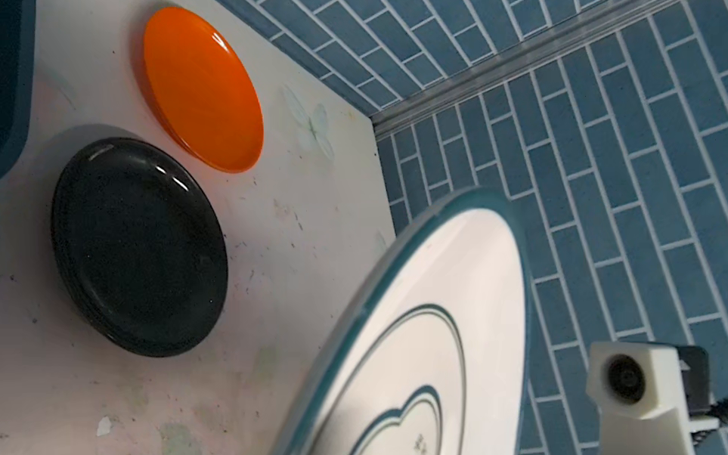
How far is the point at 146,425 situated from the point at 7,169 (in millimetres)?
184

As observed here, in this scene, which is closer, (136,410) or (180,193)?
(136,410)

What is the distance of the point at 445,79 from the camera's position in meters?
0.883

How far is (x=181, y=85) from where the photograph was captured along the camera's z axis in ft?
1.477

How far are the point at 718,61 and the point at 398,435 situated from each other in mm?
804

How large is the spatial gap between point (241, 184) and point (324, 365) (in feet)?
1.413

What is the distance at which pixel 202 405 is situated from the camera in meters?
0.373

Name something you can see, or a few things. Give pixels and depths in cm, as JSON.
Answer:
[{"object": "orange plate", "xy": [202, 97], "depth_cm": 47.2}, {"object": "black plate", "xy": [137, 247], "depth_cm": 35.1}]

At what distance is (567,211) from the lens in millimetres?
786

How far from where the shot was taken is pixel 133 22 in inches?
16.70

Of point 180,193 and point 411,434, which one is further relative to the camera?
point 180,193

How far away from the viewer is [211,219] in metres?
0.413

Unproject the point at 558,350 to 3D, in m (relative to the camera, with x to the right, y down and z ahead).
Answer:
(0.275, 0.168, 0.761)

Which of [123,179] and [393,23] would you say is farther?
[393,23]

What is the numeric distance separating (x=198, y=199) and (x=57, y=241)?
0.128 m

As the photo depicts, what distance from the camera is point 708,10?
74.9 centimetres

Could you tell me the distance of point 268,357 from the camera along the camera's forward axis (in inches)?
18.06

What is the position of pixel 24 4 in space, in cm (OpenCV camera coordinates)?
(-17.7, -10.8, 24.9)
